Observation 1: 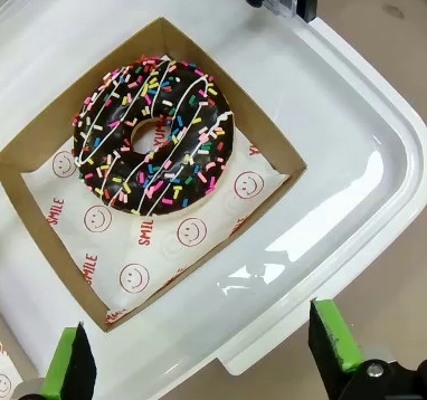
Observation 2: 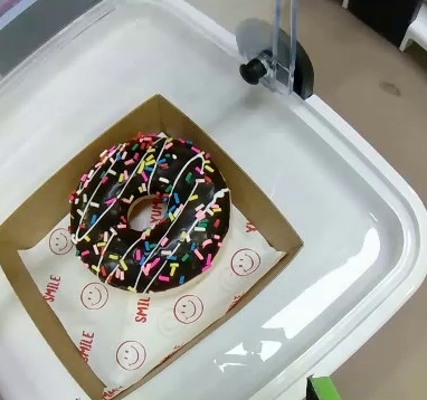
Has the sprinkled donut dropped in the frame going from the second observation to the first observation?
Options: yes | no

no

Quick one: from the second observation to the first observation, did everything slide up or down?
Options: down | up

up

